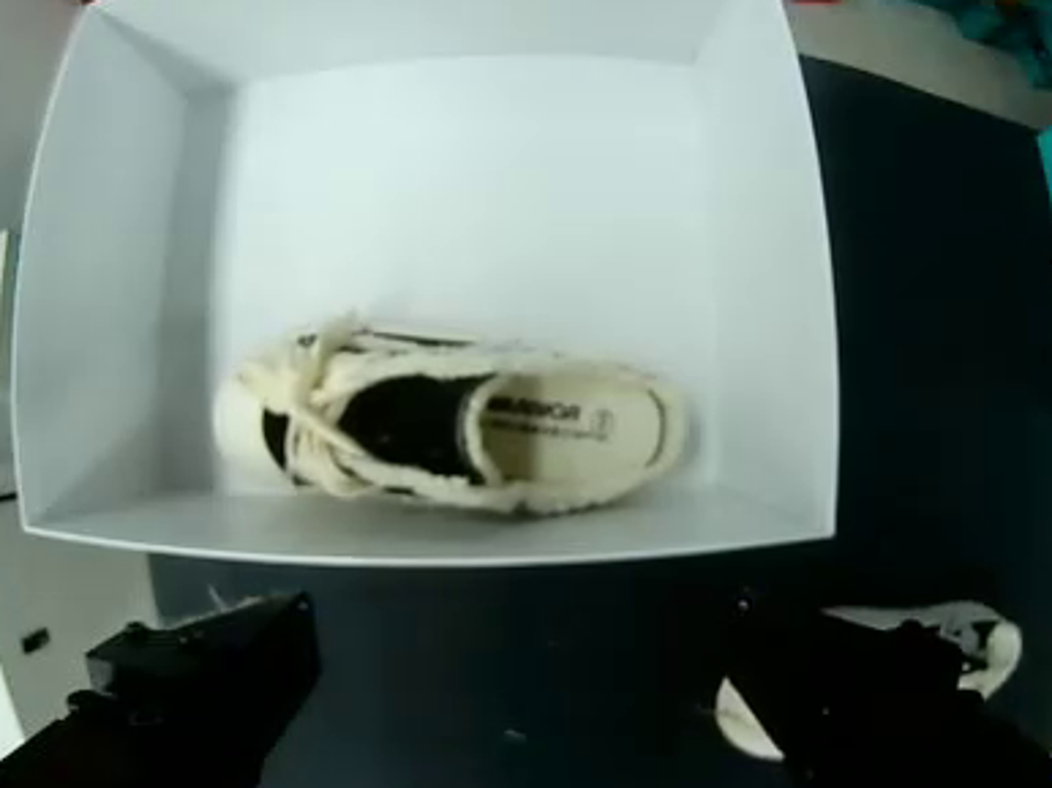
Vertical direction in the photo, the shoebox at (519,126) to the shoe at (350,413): down.
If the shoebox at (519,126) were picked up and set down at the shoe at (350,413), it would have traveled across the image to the left.
